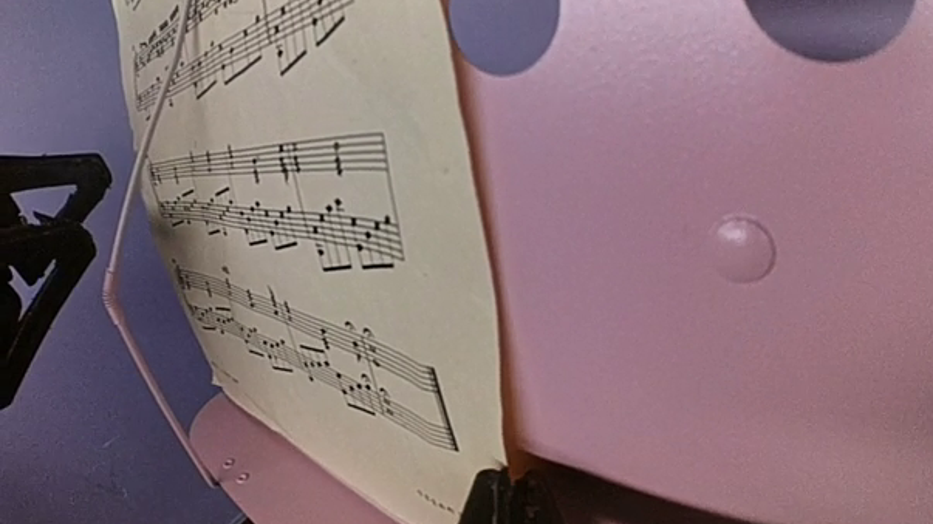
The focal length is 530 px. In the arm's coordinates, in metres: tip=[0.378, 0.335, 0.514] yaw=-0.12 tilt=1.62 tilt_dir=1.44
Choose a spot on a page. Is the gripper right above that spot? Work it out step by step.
Page: pixel (311, 198)
Going straight down, the gripper lands at: (511, 490)
Gap right in the image ≈ -0.033 m
Gap up in the image ≈ 0.036 m
Image right, in the arm's axes = (cos(yaw), sin(yaw)) = (cos(-0.12), sin(-0.12)) = (0.993, -0.120)
Image up, in the arm's axes = (-sin(yaw), cos(yaw)) = (0.120, 0.993)
Move = gap right · image right + gap up · image up = -0.033 · (0.993, -0.120) + 0.036 · (0.120, 0.993) = (-0.028, 0.040) m
Target = tip + move = (0.378, 0.335) + (-0.028, 0.040) = (0.350, 0.375) m
Distance to move = √((-0.028)² + 0.040²) = 0.049 m
Lined up (within 0.02 m)? 0.049 ≥ 0.02, so no
